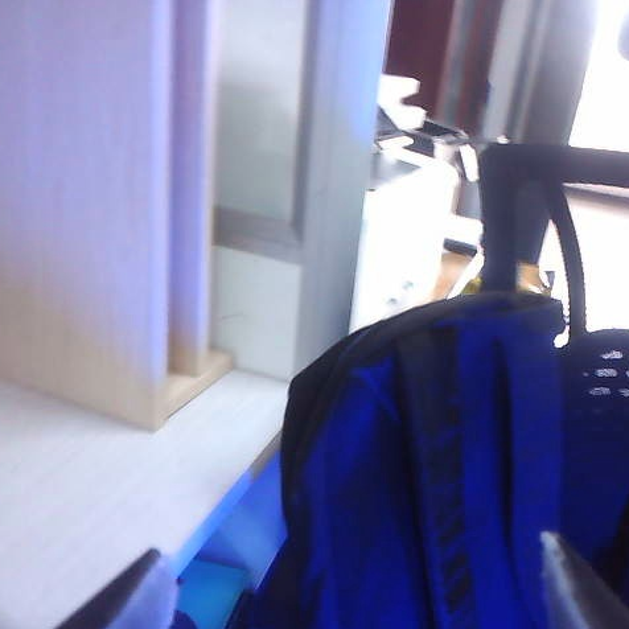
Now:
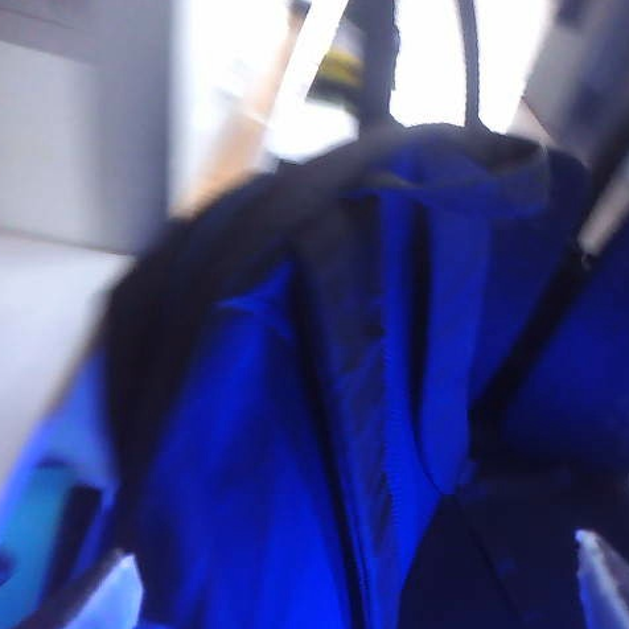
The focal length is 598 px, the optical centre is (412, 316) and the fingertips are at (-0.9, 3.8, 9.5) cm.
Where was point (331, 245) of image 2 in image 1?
[416, 348]
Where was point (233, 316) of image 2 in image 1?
[357, 383]
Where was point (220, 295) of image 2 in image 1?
[351, 367]
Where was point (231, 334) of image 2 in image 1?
[354, 396]
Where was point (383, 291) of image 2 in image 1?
[462, 393]
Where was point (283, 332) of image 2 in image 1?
[388, 408]
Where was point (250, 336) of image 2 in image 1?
[365, 401]
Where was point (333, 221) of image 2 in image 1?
[421, 337]
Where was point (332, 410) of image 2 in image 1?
[414, 460]
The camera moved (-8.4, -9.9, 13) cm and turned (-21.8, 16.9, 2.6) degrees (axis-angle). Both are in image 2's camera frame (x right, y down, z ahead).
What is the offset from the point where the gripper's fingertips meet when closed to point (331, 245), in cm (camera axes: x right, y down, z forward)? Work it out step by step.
Match in image 1: (416, 348)
Lens distortion: small
With the camera's turn undone = (416, 348) rotated by (21.8, -16.9, -2.6) degrees = (223, 112)
Shift in y = 112 - 245 = -133 px
Pixels from centre = 112 - 316 = -204 px
Depth = (focal length × move down - pixels from centre × move ahead) / shift = (598 × (-9.9) - (-204) × 13) / (-133) = (-5920.2 - (-2652)) / (-133) = -3268.2 / (-133) = 24.6 cm
Right of the camera = (x - centre x) × depth / focal length = (331 - 412) × 24.6 / 598 = -3.3 cm
Down from the camera = (y - centre y) × depth / focal length = (245 - 316) × 24.6 / 598 = -2.9 cm
From the fingertips = (right, down, depth) - fingertips = (-3.3, -2.9, 24.6) - (-0.9, 3.8, 9.5) = (-2.4, -6.7, 15.1) cm
Would the fingertips close on that exact spot? no
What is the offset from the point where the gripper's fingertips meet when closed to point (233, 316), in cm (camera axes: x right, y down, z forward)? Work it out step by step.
Match in image 1: (357, 383)
Lens distortion: small
With the camera's turn undone = (357, 383) rotated by (21.8, -16.9, -2.6) degrees = (159, 153)
Shift in y = 153 - 316 = -163 px
Pixels from centre = 153 - 316 = -163 px
Depth = (focal length × move down - pixels from centre × move ahead) / shift = (598 × (-9.9) - (-163) × 13) / (-163) = (-5920.2 - (-2119)) / (-163) = -3801.2 / (-163) = 23.3 cm
Right of the camera = (x - centre x) × depth / focal length = (233 - 412) × 23.3 / 598 = -7.0 cm
Down from the camera = (y - centre y) × depth / focal length = (316 - 316) × 23.3 / 598 = 0.0 cm
From the fingertips = (right, down, depth) - fingertips = (-7.0, 0.0, 23.3) - (-0.9, 3.8, 9.5) = (-6.1, -3.8, 13.8) cm
Would the fingertips close on that exact spot? no
